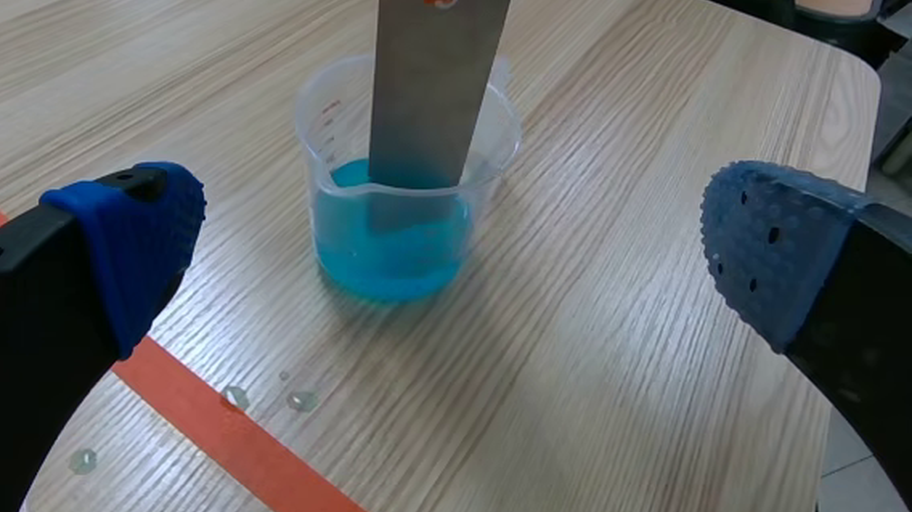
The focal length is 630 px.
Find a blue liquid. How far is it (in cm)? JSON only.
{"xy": [389, 247], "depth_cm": 27.0}
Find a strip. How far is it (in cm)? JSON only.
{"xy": [278, 479], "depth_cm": 23.3}
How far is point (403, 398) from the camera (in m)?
0.261
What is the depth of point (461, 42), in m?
0.201
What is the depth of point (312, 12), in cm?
47.7
